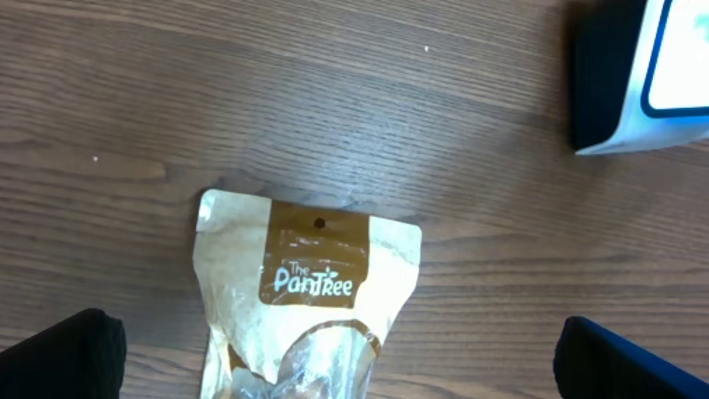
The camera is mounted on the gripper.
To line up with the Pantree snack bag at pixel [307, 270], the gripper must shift left.
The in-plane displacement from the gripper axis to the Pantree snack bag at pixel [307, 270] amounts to 0.02 m left and 0.11 m down.
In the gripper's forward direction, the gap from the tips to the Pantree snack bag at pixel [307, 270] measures 0.16 m.
